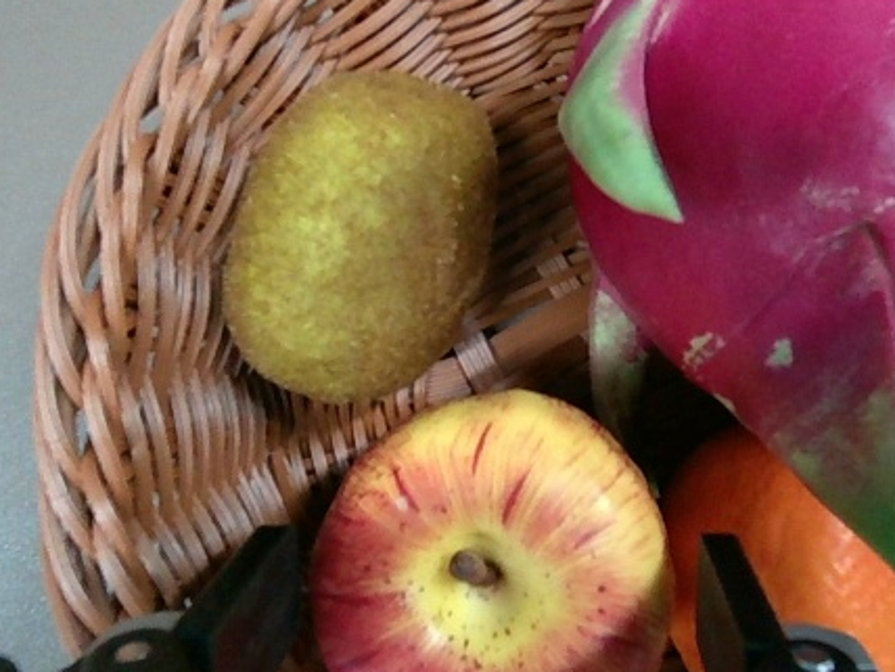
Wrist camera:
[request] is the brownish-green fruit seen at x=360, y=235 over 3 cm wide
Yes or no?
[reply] yes
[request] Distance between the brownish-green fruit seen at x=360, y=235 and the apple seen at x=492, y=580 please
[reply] around 6.8 cm
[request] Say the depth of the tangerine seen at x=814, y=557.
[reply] around 15.4 cm
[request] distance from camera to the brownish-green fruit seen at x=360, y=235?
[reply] around 14.7 cm
